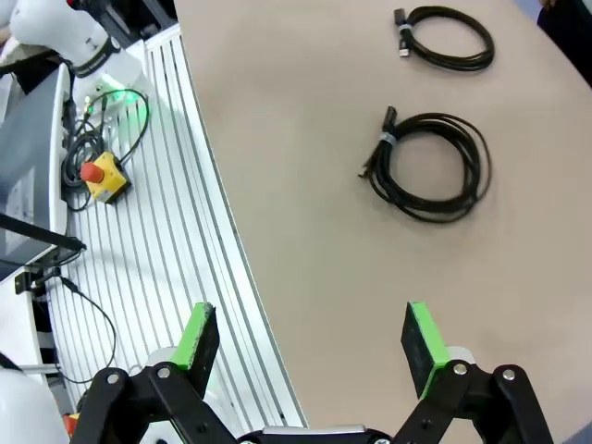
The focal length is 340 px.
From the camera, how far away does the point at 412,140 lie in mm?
389

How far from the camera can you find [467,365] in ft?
0.306

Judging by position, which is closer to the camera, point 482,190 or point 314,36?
point 482,190

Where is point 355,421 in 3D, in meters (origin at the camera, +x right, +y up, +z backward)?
(0.064, -0.211, -0.325)

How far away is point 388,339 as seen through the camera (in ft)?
1.117

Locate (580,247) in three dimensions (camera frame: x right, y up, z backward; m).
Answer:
(0.351, -0.021, -0.308)

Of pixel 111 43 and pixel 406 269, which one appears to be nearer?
pixel 406 269

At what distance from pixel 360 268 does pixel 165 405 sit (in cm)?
30.6

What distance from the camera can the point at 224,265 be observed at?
0.557m

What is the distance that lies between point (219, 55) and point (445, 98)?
0.360m

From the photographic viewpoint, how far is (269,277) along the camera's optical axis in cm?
38.6

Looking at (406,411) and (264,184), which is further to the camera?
(264,184)

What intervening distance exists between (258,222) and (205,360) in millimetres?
295

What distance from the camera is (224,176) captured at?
431mm

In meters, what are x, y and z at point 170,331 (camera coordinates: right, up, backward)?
(-0.227, -0.181, -0.550)

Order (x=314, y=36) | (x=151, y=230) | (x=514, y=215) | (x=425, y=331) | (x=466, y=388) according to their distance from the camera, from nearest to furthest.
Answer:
(x=466, y=388), (x=425, y=331), (x=514, y=215), (x=314, y=36), (x=151, y=230)

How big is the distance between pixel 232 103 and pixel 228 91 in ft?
0.090

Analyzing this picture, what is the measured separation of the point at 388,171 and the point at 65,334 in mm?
741

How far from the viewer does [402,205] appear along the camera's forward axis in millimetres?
352

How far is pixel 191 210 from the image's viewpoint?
0.598 m

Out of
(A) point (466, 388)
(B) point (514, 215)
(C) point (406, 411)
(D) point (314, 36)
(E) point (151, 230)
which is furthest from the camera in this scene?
(E) point (151, 230)

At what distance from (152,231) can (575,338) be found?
706mm

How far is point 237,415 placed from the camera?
0.489 metres
